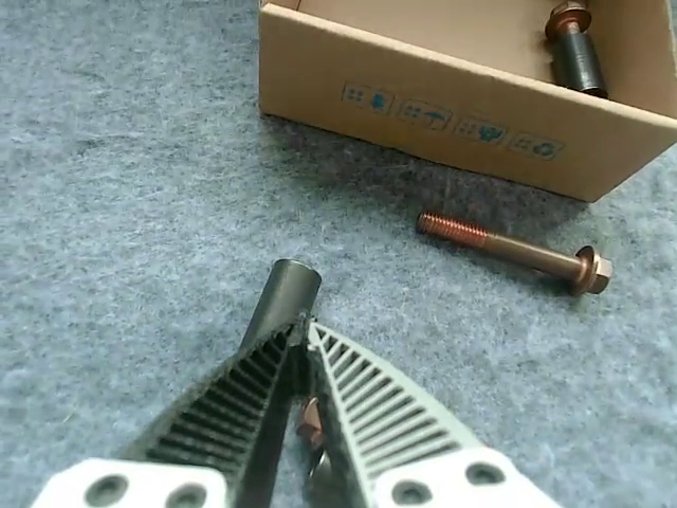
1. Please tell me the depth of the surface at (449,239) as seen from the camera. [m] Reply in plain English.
About 0.187 m from the camera.
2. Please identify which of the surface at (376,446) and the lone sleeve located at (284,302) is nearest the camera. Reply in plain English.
It looks like the surface at (376,446) is nearer.
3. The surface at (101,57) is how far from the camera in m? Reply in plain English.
The camera is 0.201 m from the surface at (101,57).
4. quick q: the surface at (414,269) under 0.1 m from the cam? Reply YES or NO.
NO.
